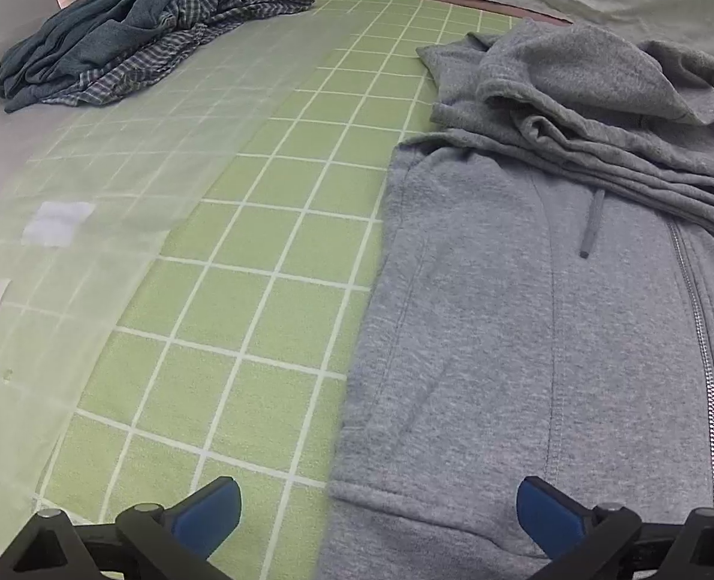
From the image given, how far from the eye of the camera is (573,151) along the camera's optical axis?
248mm

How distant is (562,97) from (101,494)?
33.4cm

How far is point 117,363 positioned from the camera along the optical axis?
19.2 centimetres

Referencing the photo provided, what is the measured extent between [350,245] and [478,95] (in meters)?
0.126

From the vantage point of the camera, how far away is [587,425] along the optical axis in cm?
15.9

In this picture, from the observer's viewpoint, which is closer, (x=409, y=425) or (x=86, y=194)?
(x=409, y=425)

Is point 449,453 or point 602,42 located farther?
point 602,42

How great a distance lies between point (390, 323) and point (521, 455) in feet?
0.254

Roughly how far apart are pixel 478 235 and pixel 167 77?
0.345 metres

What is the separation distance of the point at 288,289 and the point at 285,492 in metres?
0.096

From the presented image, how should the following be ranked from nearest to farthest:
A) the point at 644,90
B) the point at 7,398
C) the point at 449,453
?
the point at 449,453 < the point at 7,398 < the point at 644,90

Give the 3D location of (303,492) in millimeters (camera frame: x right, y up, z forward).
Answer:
(-21, -76, 157)

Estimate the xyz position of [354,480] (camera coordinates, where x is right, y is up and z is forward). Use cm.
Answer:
(-0.1, -6.7, 14.8)

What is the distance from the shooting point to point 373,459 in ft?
0.503

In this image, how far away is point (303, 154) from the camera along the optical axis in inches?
11.04

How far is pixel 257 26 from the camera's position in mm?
447

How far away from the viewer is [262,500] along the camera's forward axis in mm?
155

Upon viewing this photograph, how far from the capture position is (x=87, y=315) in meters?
0.210

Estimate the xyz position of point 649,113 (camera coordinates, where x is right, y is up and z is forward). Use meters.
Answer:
(0.193, 0.132, 0.243)

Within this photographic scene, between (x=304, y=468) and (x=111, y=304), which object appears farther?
(x=111, y=304)

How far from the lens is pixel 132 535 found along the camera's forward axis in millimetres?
73

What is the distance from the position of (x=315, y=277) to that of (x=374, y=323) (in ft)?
0.145

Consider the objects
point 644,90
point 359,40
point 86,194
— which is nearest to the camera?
point 644,90
